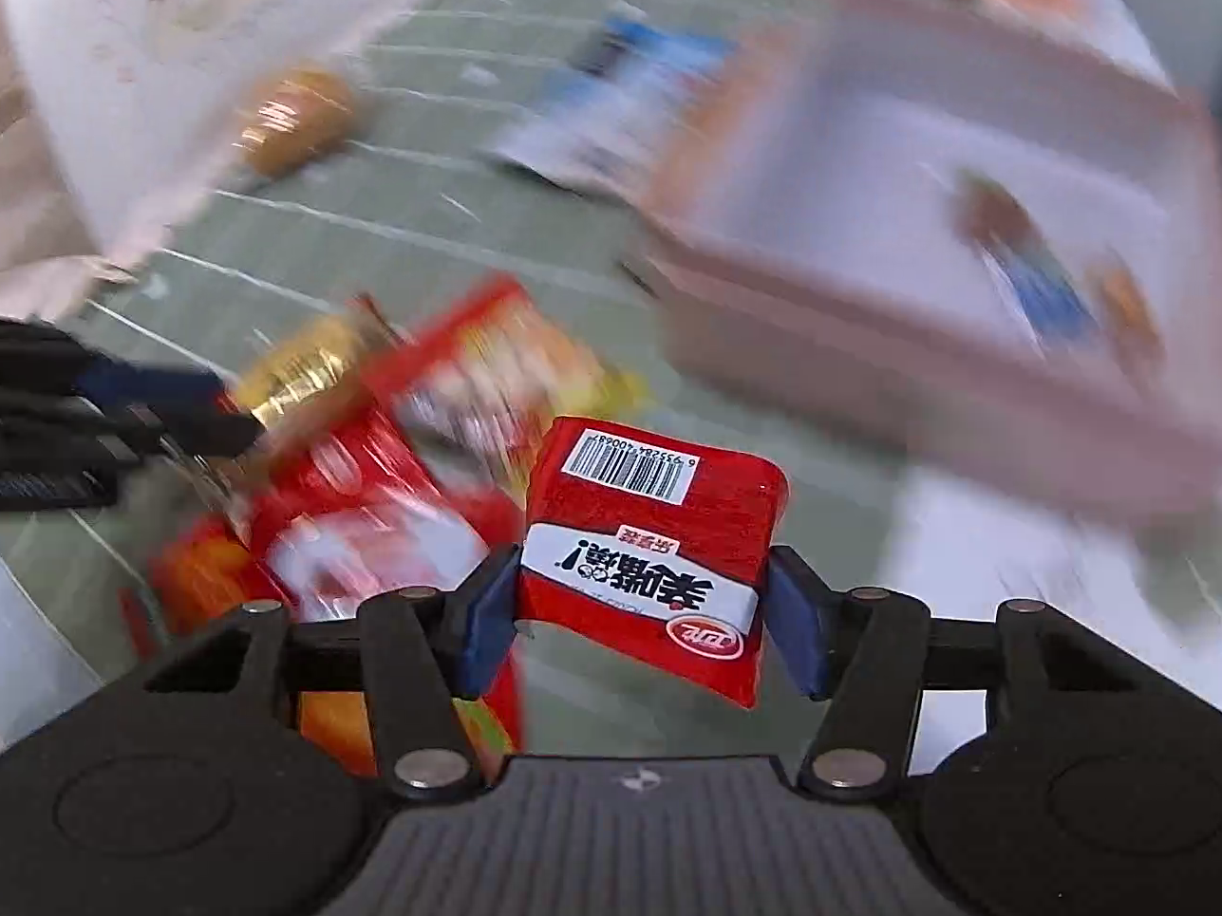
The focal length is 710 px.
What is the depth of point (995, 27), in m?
0.271
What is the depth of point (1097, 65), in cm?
25.7
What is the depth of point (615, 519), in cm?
12.8
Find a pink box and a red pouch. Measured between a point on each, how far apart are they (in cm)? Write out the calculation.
Pink box: at (815, 276), depth ~ 19.5 cm
Red pouch: at (646, 542), depth ~ 12.4 cm
Gap in the image plane ~ 7.6 cm
Depth gap = 19.5 - 12.4 = 7.1 cm
Straight-line distance = sqrt(gap in the image plane**2 + depth gap**2) = sqrt(7.6**2 + 7.1**2) = 10.4 cm
